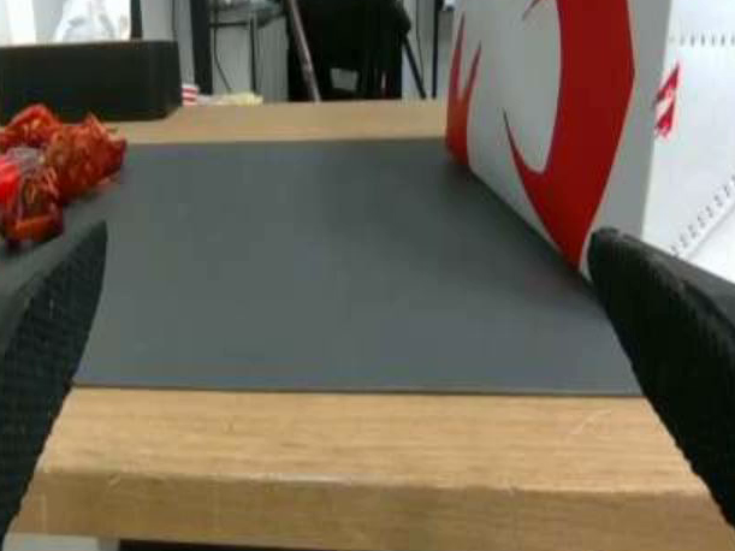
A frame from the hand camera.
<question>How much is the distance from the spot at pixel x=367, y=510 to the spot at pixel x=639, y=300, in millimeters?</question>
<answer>117 millimeters.</answer>
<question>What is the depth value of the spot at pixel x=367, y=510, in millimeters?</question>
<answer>198 millimeters.</answer>
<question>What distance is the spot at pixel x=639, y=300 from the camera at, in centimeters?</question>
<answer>11 centimeters.</answer>
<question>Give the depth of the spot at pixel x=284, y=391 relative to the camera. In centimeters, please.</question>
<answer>24 centimeters.</answer>
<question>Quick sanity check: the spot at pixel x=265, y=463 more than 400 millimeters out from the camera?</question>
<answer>No.</answer>
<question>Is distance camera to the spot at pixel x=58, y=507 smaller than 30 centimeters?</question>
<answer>Yes.</answer>
